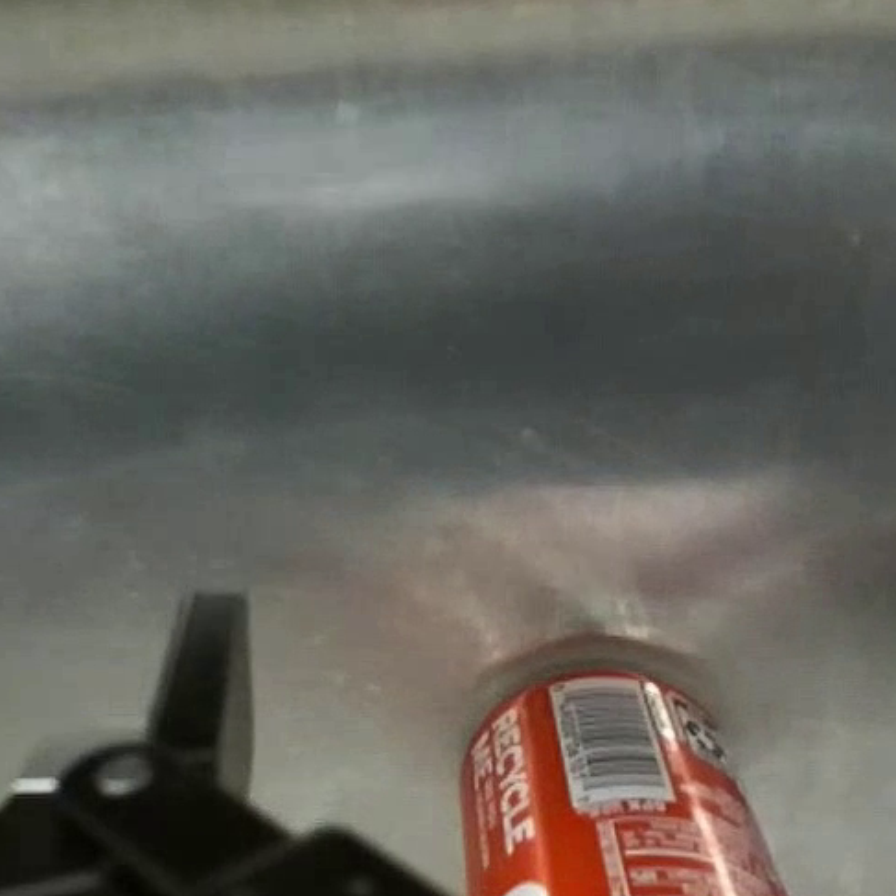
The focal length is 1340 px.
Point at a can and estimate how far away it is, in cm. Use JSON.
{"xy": [617, 849], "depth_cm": 22.4}
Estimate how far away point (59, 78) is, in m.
0.227
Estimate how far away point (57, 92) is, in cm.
22.8
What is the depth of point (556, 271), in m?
0.243
